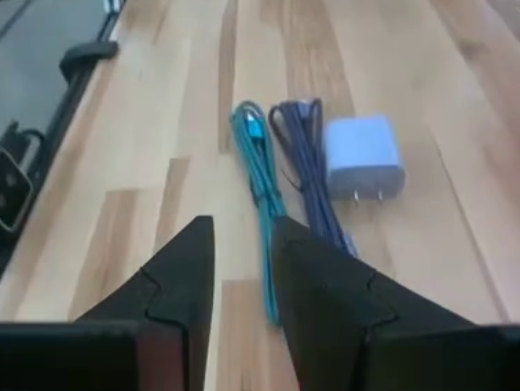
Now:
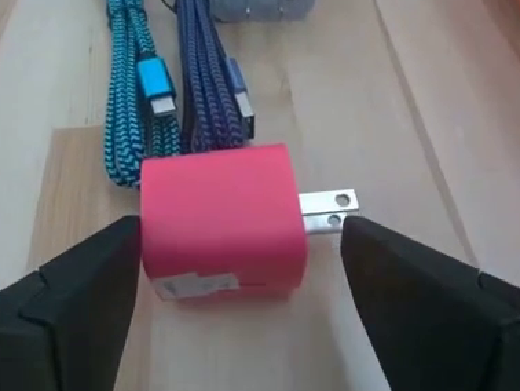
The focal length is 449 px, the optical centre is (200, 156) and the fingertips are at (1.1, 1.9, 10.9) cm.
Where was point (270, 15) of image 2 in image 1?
[371, 197]
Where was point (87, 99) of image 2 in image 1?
[243, 258]
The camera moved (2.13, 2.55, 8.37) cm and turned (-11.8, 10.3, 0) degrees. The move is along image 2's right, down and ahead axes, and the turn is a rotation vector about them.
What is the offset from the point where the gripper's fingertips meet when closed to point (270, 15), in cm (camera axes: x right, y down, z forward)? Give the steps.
Same point in image 1: (371, 197)
Lens distortion: small
Without the rotation = (371, 197) rotated by (11.8, -10.3, 0) degrees = (284, 104)
Parallax in y = 104 - 15 = 89 px
Pixels from centre = 104 - 156 = -52 px
Depth = (focal length * move down - pixels from centre * move ahead) / parallax = (449 * 2.55 - (-52) * 8.37) / 89 = (1144.95 - (-435.24)) / 89 = 1580.19 / 89 = 17.8 cm
Right of the camera = (x - centre x) * depth / focal length = (270 - 200) * 17.8 / 449 = 2.8 cm
Down from the camera = (y - centre y) * depth / focal length = (15 - 156) * 17.8 / 449 = -5.6 cm
Offset = (right, down, depth) - fingertips = (2.8, -5.6, 17.8) - (1.1, 1.9, 10.9) = (1.7, -7.5, 6.9) cm
Between the fingers? no
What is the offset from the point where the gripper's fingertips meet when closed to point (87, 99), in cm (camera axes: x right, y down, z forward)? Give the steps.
Same point in image 1: (243, 258)
Lens distortion: small
Without the rotation = (243, 258) rotated by (11.8, -10.3, 0) degrees = (162, 164)
Parallax in x = 162 - 87 = 75 px
Pixels from centre = 162 - 200 = -38 px
Depth = (focal length * move right - pixels from centre * move ahead) / parallax = (449 * 2.13 - (-38) * 8.37) / 75 = (956.37 - (-318.06)) / 75 = 1274.43 / 75 = 17.0 cm
Right of the camera = (x - centre x) * depth / focal length = (87 - 200) * 17.0 / 449 = -4.3 cm
Down from the camera = (y - centre y) * depth / focal length = (99 - 156) * 17.0 / 449 = -2.2 cm
Offset = (right, down, depth) - fingertips = (-4.3, -2.2, 17.0) - (1.1, 1.9, 10.9) = (-5.4, -4.1, 6.1) cm
Between the fingers? no
